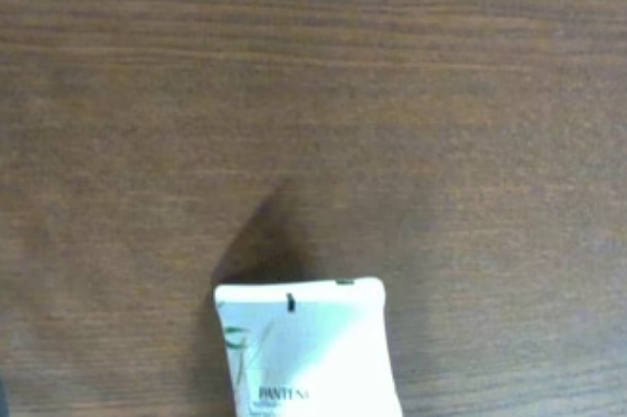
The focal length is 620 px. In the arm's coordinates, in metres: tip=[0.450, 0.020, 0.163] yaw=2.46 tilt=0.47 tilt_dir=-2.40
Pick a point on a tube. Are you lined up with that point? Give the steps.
Tube: pixel (319, 404)
Spot straight below the gripper: (284, 245)
Gap right in the picture ~ 0.012 m
Gap up in the picture ~ -0.055 m
Picture right, in the arm's axes = (cos(yaw), sin(yaw)) = (cos(2.46), sin(2.46)) = (-0.777, 0.630)
Picture up, in the arm's axes = (-sin(yaw), cos(yaw)) = (-0.630, -0.777)
Move = gap right * picture right + gap up * picture up = 0.012 * (-0.777, 0.630) + (-0.055) * (-0.630, -0.777) = (0.025, 0.050) m
New position = tip + move = (0.450, 0.020) + (0.025, 0.050) = (0.475, 0.070) m
Length of the move = sqrt(0.025**2 + 0.050**2) = 0.056 m
Lined up (within 0.02 m)? 0.056 >= 0.02, so no
